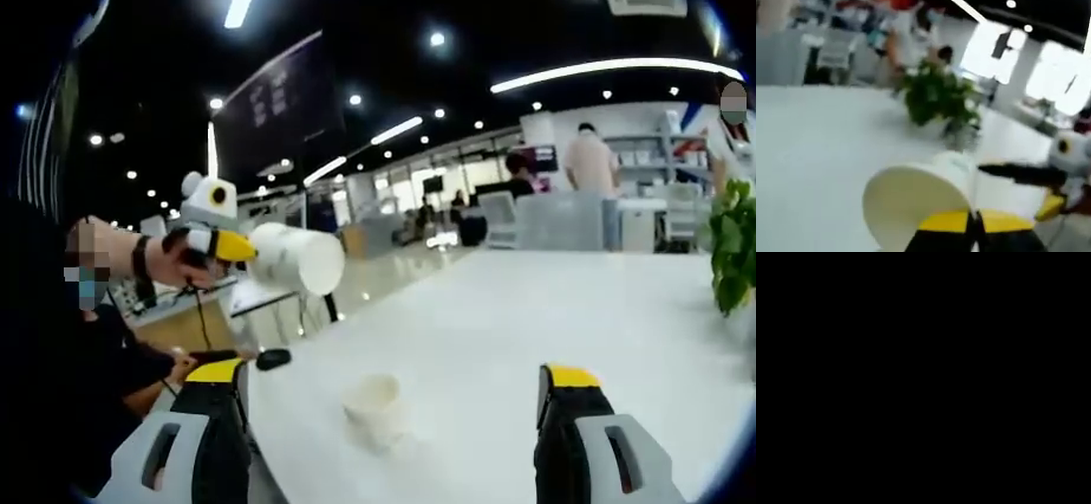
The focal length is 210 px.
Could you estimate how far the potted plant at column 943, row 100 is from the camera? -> 0.83 metres
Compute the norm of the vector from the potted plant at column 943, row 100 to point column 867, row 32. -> 4.66 metres
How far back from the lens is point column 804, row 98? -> 0.89 metres
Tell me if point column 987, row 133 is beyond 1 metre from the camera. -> Yes
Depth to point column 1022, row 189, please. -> 0.74 metres
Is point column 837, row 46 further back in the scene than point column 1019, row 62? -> No
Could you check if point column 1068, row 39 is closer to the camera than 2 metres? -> No
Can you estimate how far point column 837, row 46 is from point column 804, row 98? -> 2.09 metres
